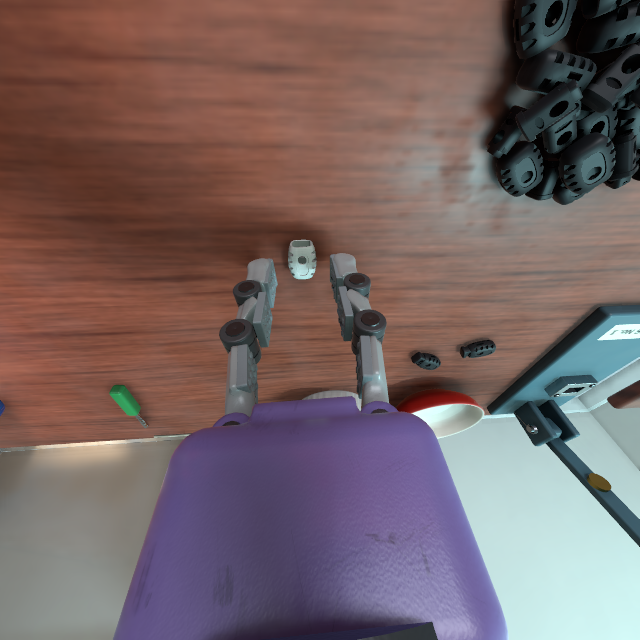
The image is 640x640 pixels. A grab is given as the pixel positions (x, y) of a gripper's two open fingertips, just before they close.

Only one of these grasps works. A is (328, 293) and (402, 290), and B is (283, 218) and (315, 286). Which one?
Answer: B

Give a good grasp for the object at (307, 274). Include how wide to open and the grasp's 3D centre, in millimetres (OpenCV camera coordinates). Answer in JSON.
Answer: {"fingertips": [[269, 258], [332, 254]], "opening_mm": 38, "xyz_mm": [-11, -38, 147]}

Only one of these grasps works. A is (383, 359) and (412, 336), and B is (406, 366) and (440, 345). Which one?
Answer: B

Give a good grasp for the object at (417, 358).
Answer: [[410, 367], [440, 346]]

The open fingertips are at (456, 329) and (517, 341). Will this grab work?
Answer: No

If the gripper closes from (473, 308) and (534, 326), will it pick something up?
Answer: No

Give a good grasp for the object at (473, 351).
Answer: [[443, 341], [499, 353]]

